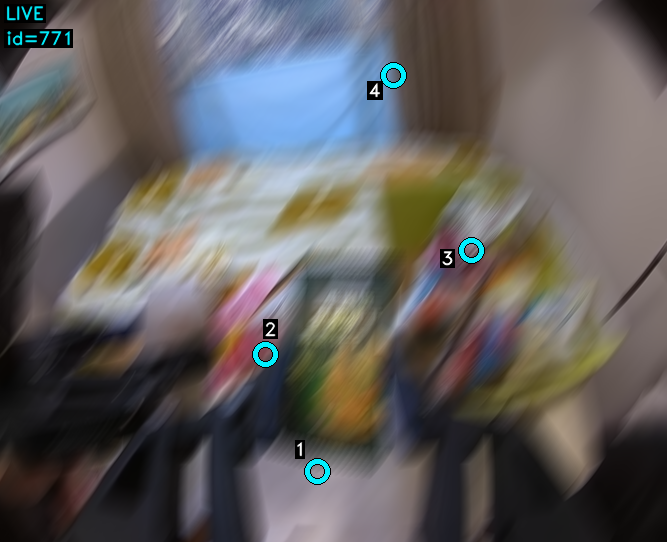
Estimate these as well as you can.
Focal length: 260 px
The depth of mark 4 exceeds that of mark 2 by 62 cm.
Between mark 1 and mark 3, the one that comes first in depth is mark 1.
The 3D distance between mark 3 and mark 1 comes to 32 cm.
